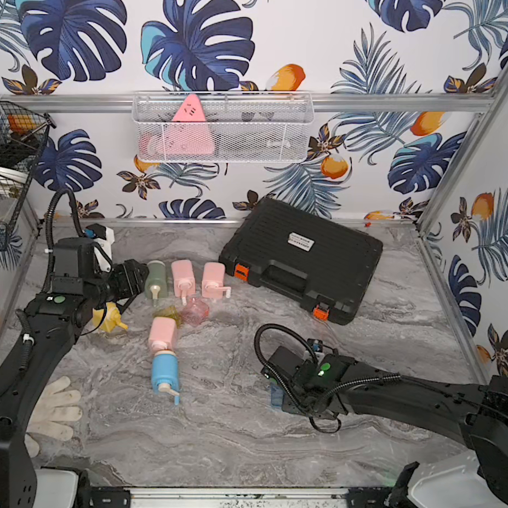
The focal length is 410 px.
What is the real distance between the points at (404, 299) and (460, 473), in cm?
59.7
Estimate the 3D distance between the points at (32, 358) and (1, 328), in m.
0.636
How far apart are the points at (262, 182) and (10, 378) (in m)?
0.878
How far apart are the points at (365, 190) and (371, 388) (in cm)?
78.3
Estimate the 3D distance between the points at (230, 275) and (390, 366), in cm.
44.2
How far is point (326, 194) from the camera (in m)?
1.214
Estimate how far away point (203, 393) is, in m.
0.911
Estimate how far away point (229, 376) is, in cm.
93.6
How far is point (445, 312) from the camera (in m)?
1.076
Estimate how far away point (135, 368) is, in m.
0.948
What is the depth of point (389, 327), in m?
1.022
